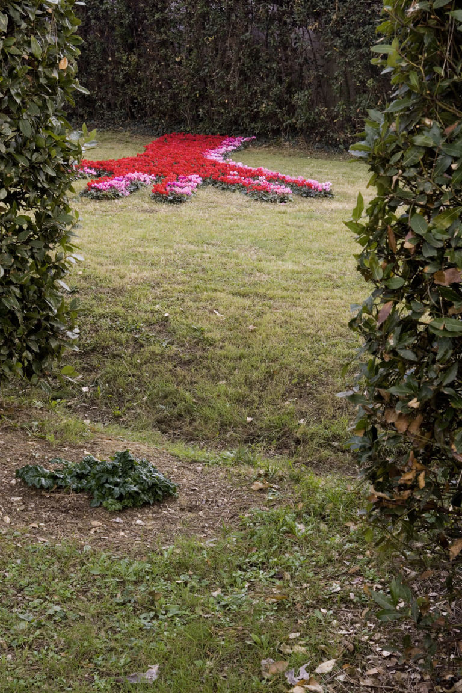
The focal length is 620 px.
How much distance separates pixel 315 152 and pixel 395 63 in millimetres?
13384

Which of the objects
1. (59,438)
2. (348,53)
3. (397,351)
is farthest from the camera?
(348,53)

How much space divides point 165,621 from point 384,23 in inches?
98.2

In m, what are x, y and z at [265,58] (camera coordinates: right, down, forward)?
(0.85, -7.07, 15.17)

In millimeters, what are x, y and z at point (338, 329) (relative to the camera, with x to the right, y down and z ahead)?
(974, -155, 5578)

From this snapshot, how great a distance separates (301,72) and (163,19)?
4123mm

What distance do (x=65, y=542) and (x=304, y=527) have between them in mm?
1221

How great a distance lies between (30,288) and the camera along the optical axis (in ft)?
12.7

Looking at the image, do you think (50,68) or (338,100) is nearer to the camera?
(50,68)

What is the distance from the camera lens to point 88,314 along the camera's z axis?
581cm

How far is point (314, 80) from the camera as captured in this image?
49.3ft

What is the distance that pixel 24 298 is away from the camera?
3906 mm

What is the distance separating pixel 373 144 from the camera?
7.27 feet

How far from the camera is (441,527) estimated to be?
2188mm

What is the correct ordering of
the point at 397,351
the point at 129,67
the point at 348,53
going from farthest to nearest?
1. the point at 129,67
2. the point at 348,53
3. the point at 397,351

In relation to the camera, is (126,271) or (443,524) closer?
(443,524)

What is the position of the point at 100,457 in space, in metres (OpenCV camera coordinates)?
(-0.82, 0.69, 3.87)

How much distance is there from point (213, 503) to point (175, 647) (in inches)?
47.6

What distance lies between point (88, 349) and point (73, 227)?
157cm

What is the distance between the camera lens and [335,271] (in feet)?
23.0

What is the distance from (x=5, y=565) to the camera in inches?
112

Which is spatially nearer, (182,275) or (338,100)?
(182,275)

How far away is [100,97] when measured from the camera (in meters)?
18.0
